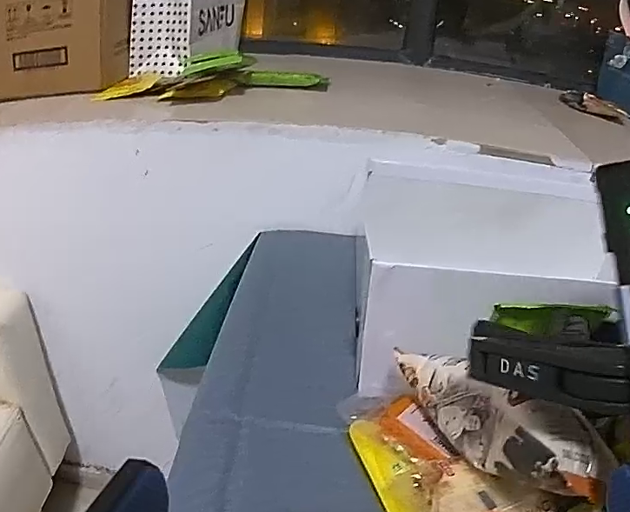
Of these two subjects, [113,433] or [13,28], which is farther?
[113,433]

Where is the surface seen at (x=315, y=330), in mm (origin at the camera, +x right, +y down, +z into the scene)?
(0, 65, 466)

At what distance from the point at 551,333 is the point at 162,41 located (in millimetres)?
733

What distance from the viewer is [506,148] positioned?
1.872 ft

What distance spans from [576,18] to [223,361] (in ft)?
3.272

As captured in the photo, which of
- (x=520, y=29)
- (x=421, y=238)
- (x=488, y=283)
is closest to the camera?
(x=488, y=283)

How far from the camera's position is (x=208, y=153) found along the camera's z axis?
0.600 metres

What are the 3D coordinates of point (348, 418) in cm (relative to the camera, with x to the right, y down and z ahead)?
(2.3, 11.7, 37.5)

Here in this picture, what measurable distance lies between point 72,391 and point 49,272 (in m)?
0.233

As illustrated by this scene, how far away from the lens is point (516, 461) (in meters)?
0.223

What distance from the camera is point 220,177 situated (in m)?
0.612

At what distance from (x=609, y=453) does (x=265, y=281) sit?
376 millimetres

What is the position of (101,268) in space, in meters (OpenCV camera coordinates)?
(-0.293, 0.011, 0.691)

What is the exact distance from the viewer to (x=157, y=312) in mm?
716

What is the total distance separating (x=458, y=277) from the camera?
337 millimetres

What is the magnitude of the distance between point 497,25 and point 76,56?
0.800 m

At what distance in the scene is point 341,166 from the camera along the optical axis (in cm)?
59.1

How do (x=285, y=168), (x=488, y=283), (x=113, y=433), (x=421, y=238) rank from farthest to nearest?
(x=113, y=433)
(x=285, y=168)
(x=421, y=238)
(x=488, y=283)

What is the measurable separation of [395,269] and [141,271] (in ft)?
1.469

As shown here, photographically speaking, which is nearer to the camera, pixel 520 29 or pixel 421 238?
pixel 421 238

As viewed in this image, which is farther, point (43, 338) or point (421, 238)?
point (43, 338)

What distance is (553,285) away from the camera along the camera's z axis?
334 mm

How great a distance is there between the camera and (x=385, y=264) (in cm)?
33.8
